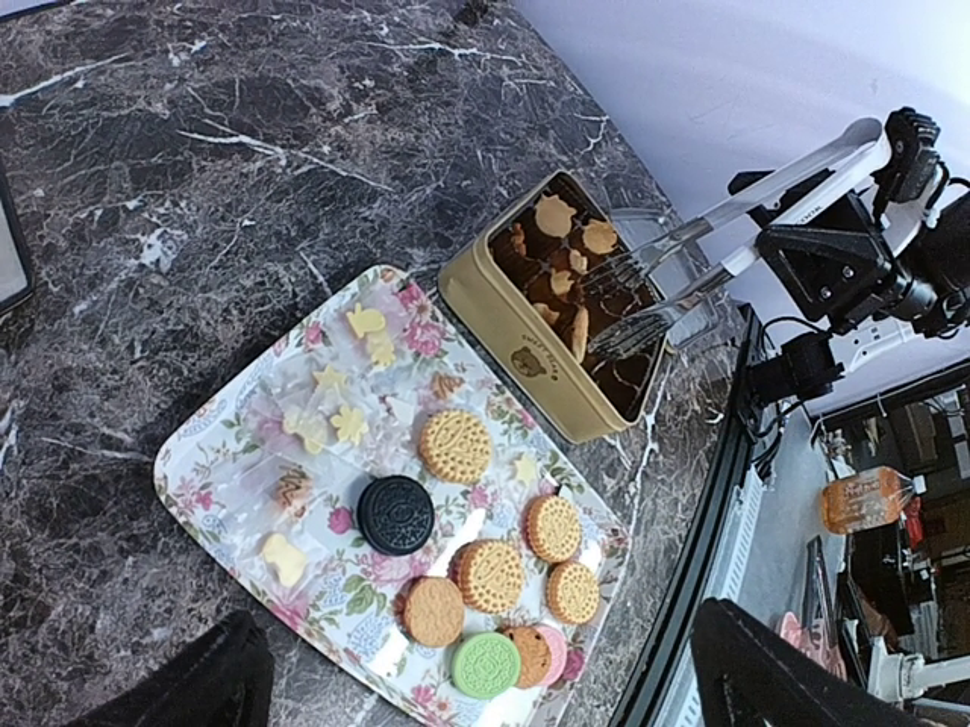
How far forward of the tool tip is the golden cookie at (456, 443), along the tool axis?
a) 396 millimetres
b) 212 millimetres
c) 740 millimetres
b) 212 millimetres
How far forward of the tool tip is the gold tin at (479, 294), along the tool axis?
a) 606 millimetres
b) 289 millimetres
b) 289 millimetres
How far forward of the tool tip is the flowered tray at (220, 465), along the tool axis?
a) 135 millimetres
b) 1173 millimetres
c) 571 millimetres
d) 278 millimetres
a) 135 millimetres
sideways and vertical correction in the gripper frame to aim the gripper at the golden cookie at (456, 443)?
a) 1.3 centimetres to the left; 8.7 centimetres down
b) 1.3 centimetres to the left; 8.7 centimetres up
a) 1.3 centimetres to the left; 8.7 centimetres down
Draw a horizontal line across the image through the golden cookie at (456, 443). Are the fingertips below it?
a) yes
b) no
a) yes
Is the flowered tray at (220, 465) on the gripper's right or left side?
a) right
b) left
b) left
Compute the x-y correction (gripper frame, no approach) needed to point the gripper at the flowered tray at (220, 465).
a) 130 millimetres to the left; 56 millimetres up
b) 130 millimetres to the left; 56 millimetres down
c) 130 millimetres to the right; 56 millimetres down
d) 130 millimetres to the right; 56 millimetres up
b) 130 millimetres to the left; 56 millimetres down
